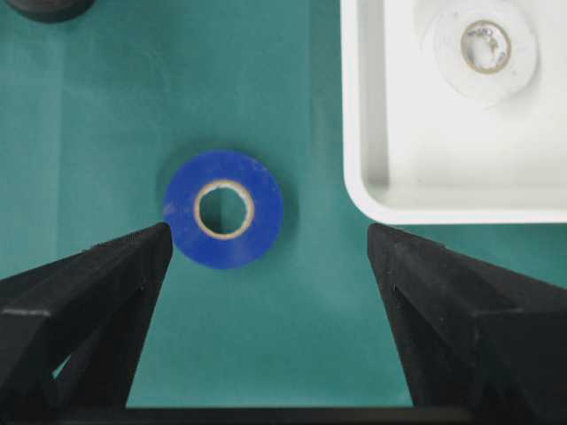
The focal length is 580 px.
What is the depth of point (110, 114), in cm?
36.3
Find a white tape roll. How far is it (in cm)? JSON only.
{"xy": [485, 46], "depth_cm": 40.1}
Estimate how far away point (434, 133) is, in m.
0.397
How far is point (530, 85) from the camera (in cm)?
41.0
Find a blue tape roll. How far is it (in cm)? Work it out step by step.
Position in the image: (215, 168)
Endpoints: (197, 156), (249, 261)
Size in the image = sqrt((249 - 197)**2 + (261 - 156)**2) = 117 px
Actual size ~ 7.3 cm
Depth = focal length * actual size / size in the image = 580 * 7.3 / 117 = 36.2 cm
